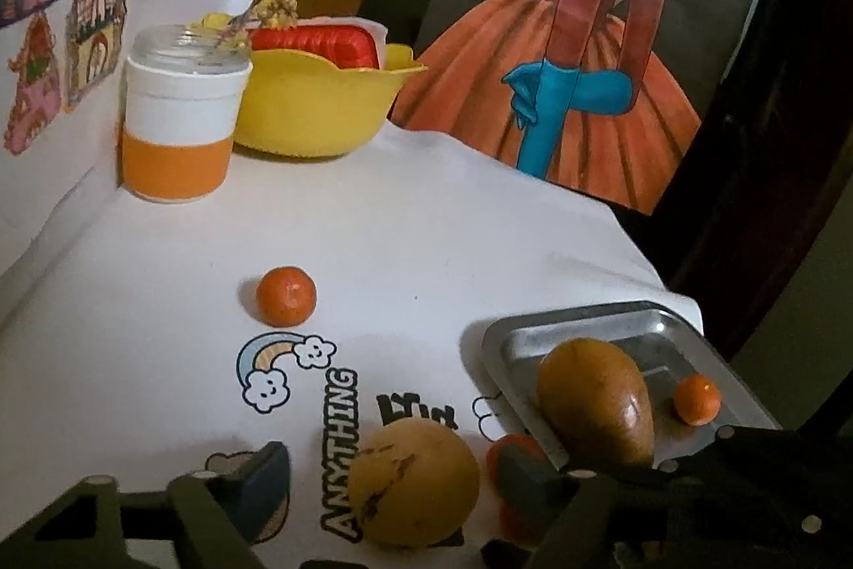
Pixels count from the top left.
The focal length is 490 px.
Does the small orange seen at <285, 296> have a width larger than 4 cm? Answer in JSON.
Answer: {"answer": false}
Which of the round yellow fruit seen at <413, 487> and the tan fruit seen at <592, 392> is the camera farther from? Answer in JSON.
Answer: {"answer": "tan fruit"}
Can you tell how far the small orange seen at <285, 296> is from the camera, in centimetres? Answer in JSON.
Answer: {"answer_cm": 22.7}
